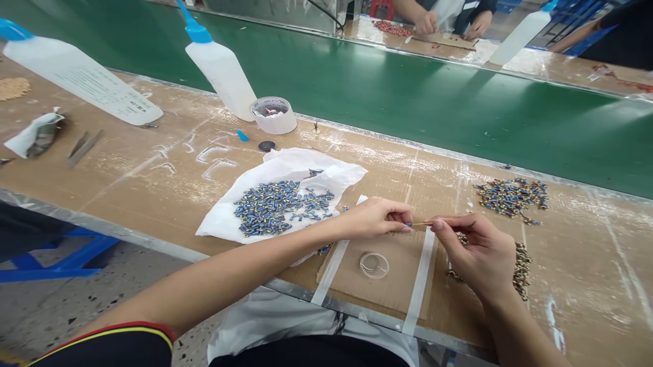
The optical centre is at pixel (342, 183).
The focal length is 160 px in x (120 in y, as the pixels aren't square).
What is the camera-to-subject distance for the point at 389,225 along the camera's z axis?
234 mm

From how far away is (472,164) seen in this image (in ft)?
1.200

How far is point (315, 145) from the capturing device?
0.356 m

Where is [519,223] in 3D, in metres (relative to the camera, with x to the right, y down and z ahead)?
(0.333, 0.101, 0.305)

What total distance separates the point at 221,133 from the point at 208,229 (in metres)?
0.272

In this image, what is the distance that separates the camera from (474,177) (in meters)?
0.346

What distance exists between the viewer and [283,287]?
0.752ft

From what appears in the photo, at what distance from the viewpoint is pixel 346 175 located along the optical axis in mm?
283

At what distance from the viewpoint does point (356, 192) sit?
1.011ft

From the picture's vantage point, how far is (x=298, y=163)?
0.302 meters

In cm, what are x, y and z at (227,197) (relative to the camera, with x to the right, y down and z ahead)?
(-19.3, 3.1, 27.0)

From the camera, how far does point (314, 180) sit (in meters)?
0.295

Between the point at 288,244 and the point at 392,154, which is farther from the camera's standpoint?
the point at 392,154

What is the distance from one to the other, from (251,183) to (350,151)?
0.699 feet

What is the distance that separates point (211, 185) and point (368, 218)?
0.957ft

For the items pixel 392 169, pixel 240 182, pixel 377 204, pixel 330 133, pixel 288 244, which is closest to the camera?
pixel 288 244

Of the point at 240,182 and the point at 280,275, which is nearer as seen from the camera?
the point at 280,275

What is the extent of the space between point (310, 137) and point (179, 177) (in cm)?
26.9

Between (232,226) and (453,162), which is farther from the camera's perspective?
(453,162)

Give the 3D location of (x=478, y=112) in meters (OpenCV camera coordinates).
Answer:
(0.430, -0.299, 0.513)

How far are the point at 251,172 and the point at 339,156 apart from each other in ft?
0.564

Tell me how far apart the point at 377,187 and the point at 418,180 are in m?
0.092

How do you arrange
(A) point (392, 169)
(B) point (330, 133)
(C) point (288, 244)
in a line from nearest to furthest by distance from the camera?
(C) point (288, 244)
(A) point (392, 169)
(B) point (330, 133)
